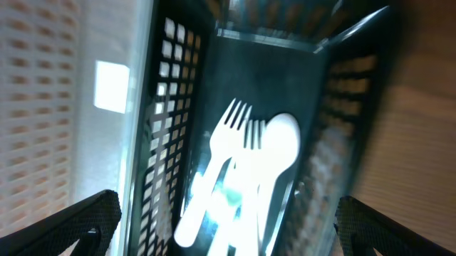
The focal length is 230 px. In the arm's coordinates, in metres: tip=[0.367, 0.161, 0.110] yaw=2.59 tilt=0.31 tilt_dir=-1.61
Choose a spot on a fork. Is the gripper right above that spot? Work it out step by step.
Fork: pixel (226, 138)
Going straight down, the gripper lands at: (246, 145)
Error right in the picture ~ -0.018 m
Error up in the picture ~ 0.006 m
Picture right, in the arm's axes = (cos(yaw), sin(yaw)) = (cos(2.59), sin(2.59)) = (-0.852, 0.524)
Picture up, in the arm's axes = (-sin(yaw), cos(yaw)) = (-0.524, -0.852)
Move = error right * picture right + error up * picture up = -0.018 * (-0.852, 0.524) + 0.006 * (-0.524, -0.852) = (0.012, -0.015) m
New position = tip + move = (0.367, 0.161) + (0.012, -0.015) = (0.379, 0.146) m
Distance to move = sqrt(0.012**2 + (-0.015)**2) = 0.019 m
Lined up (within 0.02 m)? 0.019 < 0.02, so yes
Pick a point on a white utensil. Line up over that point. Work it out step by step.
White utensil: pixel (282, 135)
Going straight down, the gripper lands at: (246, 145)
Error right in the picture ~ 0.031 m
Error up in the picture ~ 0.009 m
Picture right, in the arm's axes = (cos(yaw), sin(yaw)) = (cos(2.59), sin(2.59)) = (-0.852, 0.524)
Picture up, in the arm's axes = (-sin(yaw), cos(yaw)) = (-0.524, -0.852)
Move = error right * picture right + error up * picture up = 0.031 * (-0.852, 0.524) + 0.009 * (-0.524, -0.852) = (-0.031, 0.009) m
New position = tip + move = (0.367, 0.161) + (-0.031, 0.009) = (0.336, 0.170) m
Distance to move = sqrt((-0.031)**2 + 0.009**2) = 0.032 m
Already lined up (within 0.02 m)? 0.032 >= 0.02, so no
